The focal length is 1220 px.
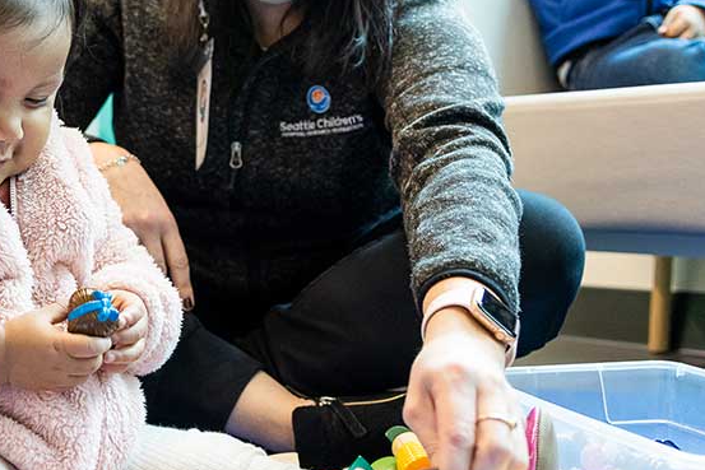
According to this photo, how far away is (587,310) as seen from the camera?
248 centimetres

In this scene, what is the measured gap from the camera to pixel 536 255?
1178 millimetres

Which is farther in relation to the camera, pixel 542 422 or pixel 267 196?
pixel 267 196

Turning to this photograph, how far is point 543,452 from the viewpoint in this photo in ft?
2.96

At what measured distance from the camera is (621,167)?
65.8 inches

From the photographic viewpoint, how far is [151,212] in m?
1.14

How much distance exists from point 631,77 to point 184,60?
888 mm

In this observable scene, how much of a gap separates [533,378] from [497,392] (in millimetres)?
488

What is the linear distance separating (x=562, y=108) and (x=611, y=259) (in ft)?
2.64

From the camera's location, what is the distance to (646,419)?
126 cm

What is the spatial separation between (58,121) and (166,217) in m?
0.17

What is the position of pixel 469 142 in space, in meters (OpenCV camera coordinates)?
(0.09, -0.07, 1.00)

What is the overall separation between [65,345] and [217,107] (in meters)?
0.45

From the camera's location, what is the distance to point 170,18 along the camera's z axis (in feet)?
3.87

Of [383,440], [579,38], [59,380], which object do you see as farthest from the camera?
[579,38]

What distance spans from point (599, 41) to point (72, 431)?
1.38 meters

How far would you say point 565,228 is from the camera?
1201 millimetres

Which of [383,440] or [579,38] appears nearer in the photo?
[383,440]

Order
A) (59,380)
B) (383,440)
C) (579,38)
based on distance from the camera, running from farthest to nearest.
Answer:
1. (579,38)
2. (383,440)
3. (59,380)

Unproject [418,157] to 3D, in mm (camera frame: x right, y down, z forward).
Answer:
(53, -65, 1030)

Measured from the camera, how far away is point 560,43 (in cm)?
207

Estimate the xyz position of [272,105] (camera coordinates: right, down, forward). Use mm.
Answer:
(-79, -127, 1191)
